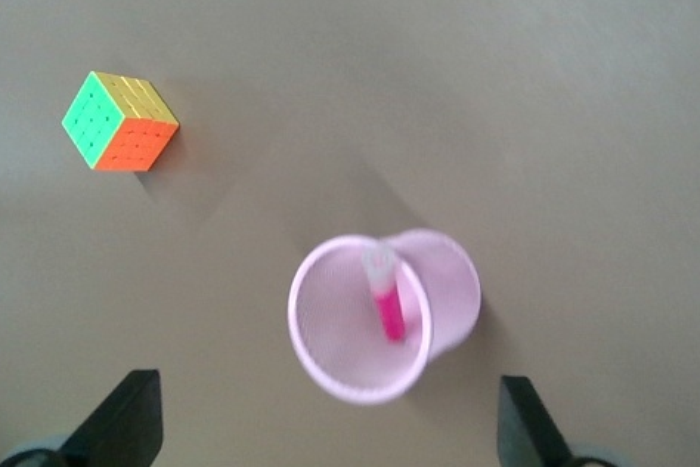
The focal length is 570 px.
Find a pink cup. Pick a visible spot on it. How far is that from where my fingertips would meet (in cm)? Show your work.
Where the fingertips would meet: pixel (329, 409), depth ≈ 16.4 cm
Pink cup: pixel (347, 355), depth ≈ 35.1 cm
Forward = object depth − fingertip depth = 35.1 − 16.4 = 18.7 cm
Right of the fingertips ≈ -0.1 cm
Down from the fingertips ≈ 3.8 cm
Total distance = √(forward² + right² + down²) = √(18.7² + (-0.1)² + 3.8²) = 19.1 cm
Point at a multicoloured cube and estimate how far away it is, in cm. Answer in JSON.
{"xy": [120, 126], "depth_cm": 45.8}
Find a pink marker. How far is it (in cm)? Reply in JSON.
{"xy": [380, 260], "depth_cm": 30.5}
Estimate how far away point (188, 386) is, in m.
0.50
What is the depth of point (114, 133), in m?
0.46
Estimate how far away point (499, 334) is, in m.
0.37
